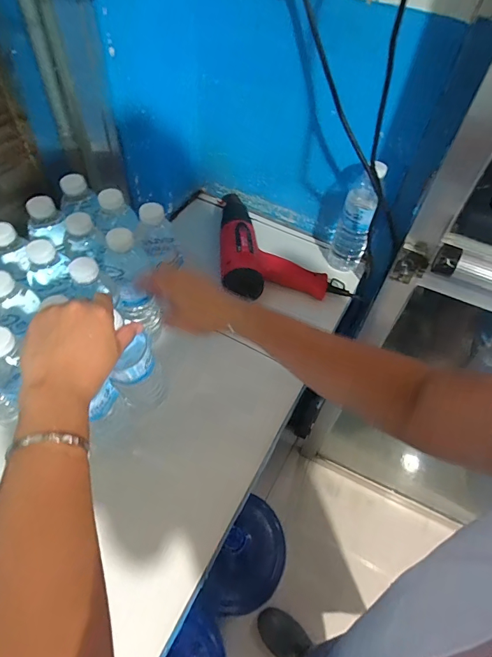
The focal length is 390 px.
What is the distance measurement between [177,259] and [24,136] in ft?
1.47

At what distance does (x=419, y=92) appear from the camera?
0.54 meters

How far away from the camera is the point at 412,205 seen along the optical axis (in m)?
0.64

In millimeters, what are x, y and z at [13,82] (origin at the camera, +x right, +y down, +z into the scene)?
(-398, -420, 663)

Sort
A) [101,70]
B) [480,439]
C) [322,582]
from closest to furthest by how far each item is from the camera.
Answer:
1. [480,439]
2. [101,70]
3. [322,582]

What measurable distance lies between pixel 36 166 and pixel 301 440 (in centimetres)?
116.0

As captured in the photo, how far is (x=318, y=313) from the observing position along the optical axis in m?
0.73

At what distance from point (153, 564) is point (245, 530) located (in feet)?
1.63

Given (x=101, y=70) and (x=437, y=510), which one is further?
(x=437, y=510)

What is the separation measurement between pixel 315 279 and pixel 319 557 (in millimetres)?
1394

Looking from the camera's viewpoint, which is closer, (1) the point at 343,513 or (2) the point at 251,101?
(2) the point at 251,101

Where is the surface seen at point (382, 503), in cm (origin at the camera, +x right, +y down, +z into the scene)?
(45.7, 58.8, 130.3)

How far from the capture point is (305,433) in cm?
138.1

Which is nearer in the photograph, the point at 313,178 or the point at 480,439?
the point at 480,439

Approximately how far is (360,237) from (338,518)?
1026 mm

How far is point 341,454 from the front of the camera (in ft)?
4.36

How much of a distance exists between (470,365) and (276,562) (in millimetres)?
751

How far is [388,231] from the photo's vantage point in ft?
2.21

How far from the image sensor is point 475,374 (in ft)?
1.17

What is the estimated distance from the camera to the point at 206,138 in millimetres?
765

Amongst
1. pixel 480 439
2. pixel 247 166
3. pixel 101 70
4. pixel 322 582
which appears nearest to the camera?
pixel 480 439

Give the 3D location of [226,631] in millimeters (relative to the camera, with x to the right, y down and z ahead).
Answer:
(-51, 802, 1027)

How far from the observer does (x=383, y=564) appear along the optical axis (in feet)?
4.08
